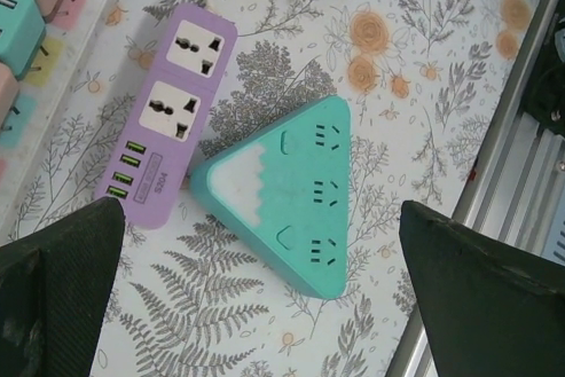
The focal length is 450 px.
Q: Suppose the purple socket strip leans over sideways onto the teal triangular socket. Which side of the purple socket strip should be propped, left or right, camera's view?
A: Right.
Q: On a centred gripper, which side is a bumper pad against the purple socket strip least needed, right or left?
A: Right.
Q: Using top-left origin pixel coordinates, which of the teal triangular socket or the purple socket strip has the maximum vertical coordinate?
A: The teal triangular socket.
